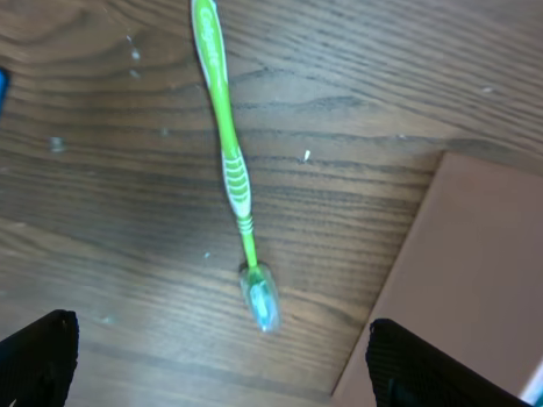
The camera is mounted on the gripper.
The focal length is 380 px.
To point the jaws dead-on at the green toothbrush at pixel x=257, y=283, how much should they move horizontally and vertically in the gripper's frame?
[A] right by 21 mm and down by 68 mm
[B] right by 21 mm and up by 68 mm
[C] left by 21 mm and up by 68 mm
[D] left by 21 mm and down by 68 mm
A
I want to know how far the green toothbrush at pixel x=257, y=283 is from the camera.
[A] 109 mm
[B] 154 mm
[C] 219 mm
C
